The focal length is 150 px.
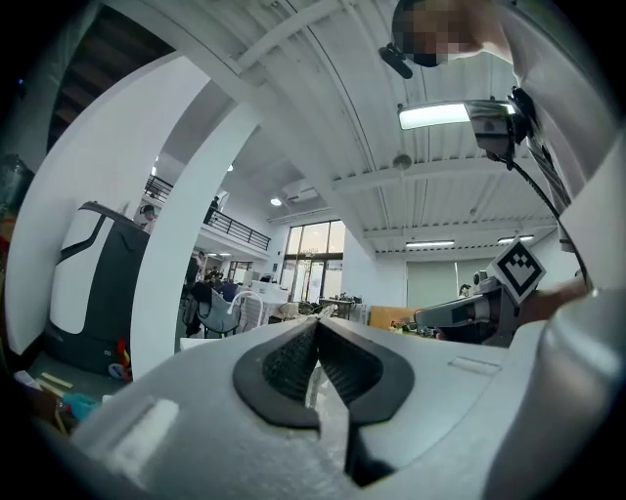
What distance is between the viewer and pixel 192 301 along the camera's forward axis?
116.5cm

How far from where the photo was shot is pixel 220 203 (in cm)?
653.3

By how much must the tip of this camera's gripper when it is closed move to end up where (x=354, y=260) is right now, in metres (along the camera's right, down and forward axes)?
(1.545, 0.530, 5.644)

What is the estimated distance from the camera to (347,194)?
8.358ft

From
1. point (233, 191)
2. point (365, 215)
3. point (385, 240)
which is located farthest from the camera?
point (233, 191)

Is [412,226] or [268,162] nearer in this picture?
[412,226]

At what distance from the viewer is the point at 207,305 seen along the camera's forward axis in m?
1.18

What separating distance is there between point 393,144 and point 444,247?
14.429 feet

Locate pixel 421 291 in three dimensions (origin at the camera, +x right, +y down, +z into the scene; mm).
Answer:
(3650, 1596, 4360)

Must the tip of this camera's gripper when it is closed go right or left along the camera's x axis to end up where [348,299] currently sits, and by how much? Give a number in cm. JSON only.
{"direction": "right", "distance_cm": 109.9}

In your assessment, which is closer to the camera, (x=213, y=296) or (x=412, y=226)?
(x=213, y=296)

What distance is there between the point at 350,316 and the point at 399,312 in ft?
5.38

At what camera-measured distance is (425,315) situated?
17.7 centimetres

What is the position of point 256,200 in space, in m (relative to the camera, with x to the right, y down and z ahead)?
(-3.405, -2.613, 8.004)

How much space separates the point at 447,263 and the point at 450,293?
1.07 meters

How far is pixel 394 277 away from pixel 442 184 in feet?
12.37

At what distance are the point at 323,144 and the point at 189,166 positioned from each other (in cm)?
158.5

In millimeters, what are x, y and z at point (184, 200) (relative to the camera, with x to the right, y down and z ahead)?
(-635, -219, 559)

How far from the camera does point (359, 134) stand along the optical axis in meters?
1.44

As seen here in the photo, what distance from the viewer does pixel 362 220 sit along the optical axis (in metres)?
3.32

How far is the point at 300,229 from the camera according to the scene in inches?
320.29

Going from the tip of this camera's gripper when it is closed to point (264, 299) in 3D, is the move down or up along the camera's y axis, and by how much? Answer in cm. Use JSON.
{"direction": "down", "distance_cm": 81.7}

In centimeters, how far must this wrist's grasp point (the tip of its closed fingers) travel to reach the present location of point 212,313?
160.8

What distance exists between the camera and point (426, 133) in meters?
1.18

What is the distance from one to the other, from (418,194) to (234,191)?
7.81 meters

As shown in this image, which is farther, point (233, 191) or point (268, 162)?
point (233, 191)

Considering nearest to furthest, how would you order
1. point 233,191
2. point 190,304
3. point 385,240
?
point 190,304, point 385,240, point 233,191
